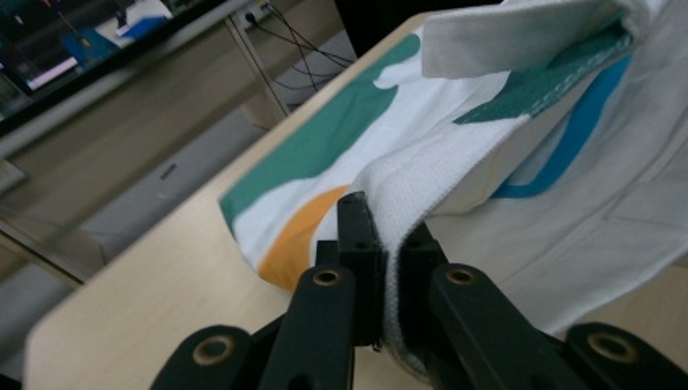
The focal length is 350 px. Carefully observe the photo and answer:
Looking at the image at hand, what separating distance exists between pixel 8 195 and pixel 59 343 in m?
1.32

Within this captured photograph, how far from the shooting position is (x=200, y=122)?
1660mm

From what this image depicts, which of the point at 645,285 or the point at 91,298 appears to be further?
the point at 91,298

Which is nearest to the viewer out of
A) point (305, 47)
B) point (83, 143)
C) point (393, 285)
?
point (393, 285)

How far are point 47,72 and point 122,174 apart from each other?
609 mm

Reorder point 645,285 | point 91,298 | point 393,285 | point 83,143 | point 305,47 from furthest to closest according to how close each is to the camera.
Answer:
point 305,47 → point 83,143 → point 91,298 → point 645,285 → point 393,285

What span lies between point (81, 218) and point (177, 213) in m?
1.32

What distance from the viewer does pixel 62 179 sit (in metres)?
1.38

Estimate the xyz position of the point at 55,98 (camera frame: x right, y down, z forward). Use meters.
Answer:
(-0.785, -0.264, 0.951)

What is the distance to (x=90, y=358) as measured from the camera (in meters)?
0.34

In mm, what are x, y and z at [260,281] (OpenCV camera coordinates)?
(-80, 82, 335)

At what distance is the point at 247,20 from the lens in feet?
5.33

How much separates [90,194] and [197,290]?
143.6 centimetres

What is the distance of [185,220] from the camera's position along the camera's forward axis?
1.540 feet

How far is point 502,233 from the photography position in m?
0.25

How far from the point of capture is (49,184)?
136.4 centimetres

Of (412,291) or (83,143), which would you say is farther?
(83,143)

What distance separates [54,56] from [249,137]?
106.2 centimetres

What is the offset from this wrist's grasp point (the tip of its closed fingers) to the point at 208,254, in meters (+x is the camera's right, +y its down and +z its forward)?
(-0.163, 0.059, 0.285)

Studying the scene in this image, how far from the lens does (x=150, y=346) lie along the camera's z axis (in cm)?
32.7

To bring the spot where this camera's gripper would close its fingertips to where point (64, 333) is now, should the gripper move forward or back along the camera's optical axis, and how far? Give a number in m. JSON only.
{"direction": "forward", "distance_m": 0.273}

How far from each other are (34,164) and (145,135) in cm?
39.2

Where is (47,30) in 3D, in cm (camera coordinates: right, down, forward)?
(-130.6, -72.7, 154.2)

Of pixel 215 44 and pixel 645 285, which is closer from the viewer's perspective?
pixel 645 285

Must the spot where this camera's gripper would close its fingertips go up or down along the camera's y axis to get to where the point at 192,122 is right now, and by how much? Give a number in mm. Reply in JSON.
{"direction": "up", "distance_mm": 345}

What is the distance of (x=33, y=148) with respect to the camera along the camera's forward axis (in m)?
1.29

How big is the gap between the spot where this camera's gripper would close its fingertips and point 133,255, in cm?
44.6
